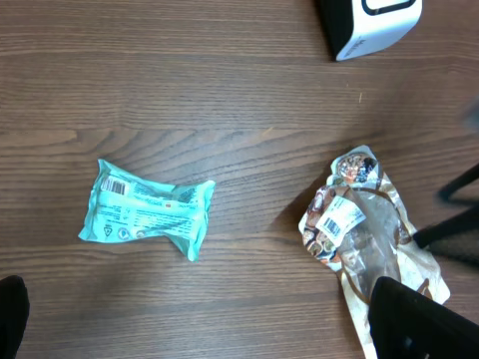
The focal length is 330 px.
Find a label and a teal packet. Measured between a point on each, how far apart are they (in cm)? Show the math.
Label: pixel (344, 215), depth: about 35.0 cm
Teal packet: pixel (140, 208), depth: about 32.6 cm
Difference across the image: about 21.7 cm
Depth difference = 35.0 - 32.6 = 2.4 cm
Straight-line distance = sqrt(difference across the image^2 + depth difference^2) = sqrt(21.7^2 + 2.4^2) = 21.8 cm
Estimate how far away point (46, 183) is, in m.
0.342
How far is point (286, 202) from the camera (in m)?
0.383
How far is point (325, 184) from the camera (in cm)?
39.3
